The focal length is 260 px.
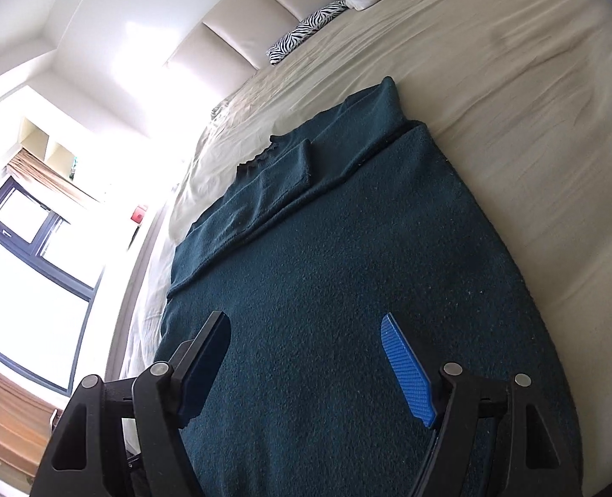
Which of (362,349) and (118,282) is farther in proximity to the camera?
(118,282)

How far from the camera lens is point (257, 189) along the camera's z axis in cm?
41.9

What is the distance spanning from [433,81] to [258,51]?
5.584ft

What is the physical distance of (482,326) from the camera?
12.7cm

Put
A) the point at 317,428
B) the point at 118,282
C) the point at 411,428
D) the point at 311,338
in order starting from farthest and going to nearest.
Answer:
the point at 118,282 > the point at 311,338 > the point at 317,428 > the point at 411,428

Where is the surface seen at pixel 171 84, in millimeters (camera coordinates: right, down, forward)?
(-1091, -1327, 1626)

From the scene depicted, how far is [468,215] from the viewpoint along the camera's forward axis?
16.4cm

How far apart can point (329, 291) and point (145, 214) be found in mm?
2525

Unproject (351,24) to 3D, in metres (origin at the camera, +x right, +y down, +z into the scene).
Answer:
(0.175, -0.867, 0.731)

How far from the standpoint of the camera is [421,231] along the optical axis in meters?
0.189

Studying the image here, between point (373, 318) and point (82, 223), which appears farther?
point (82, 223)

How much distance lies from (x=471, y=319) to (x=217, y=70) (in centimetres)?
206.9

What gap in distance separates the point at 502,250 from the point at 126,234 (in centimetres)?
285.2

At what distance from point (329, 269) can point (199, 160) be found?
3.266 feet

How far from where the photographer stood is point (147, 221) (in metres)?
1.907

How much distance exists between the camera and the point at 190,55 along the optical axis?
4.618 ft

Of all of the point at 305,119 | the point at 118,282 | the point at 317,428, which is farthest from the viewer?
the point at 118,282

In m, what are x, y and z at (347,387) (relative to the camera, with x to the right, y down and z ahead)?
(0.030, 0.099, 0.167)

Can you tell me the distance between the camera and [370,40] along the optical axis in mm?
482

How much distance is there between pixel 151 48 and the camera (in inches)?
53.62

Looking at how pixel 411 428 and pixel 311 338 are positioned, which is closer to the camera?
pixel 411 428

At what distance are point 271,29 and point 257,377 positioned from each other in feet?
6.382

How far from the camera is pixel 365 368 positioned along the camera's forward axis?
0.166 meters
